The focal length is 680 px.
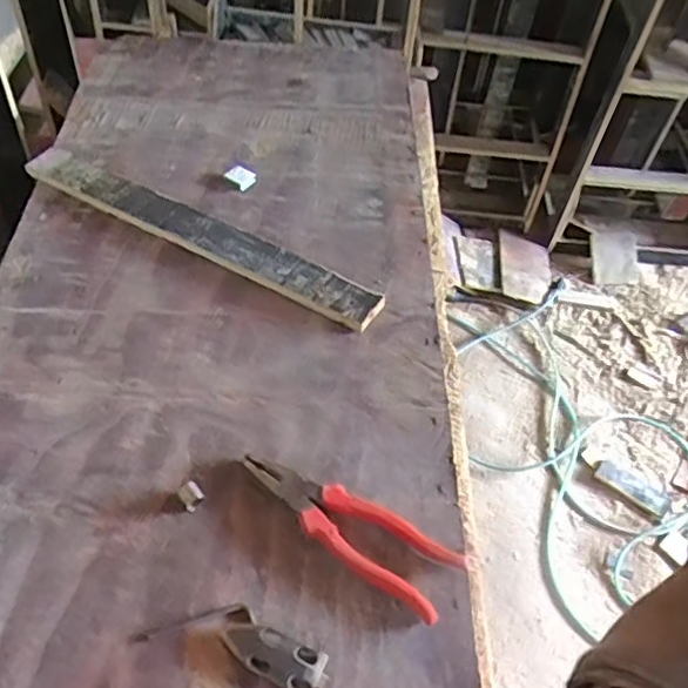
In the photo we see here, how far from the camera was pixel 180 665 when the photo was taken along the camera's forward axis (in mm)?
472

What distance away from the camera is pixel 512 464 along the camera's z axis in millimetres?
1629

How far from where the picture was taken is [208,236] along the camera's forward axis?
0.713m

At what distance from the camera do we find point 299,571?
519 mm

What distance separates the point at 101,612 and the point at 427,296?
0.407m

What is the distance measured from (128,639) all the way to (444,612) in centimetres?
22.6

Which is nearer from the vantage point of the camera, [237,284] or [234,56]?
[237,284]

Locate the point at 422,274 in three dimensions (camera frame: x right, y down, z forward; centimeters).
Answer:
(8.0, -7.2, 70.2)

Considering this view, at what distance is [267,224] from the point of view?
0.761 meters

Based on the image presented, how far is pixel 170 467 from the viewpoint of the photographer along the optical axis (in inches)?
22.26

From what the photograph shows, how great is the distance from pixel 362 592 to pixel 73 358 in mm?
333

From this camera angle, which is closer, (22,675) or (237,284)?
(22,675)

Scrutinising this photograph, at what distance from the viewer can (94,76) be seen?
90.8cm

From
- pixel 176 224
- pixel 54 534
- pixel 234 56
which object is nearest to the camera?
pixel 54 534

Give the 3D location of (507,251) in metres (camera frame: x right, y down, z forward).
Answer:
(0.472, -0.266, 1.972)

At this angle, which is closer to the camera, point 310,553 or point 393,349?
point 310,553

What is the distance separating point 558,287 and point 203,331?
152.5cm

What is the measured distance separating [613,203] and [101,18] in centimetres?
143.0

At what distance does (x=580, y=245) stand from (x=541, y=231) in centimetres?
12.1

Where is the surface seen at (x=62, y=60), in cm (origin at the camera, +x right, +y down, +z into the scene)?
(-43.7, -44.1, 106.4)

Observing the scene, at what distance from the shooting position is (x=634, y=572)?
147.2 cm

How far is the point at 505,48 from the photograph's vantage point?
5.312 feet

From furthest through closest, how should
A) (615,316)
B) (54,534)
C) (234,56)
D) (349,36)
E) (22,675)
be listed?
(615,316) > (349,36) > (234,56) > (54,534) > (22,675)
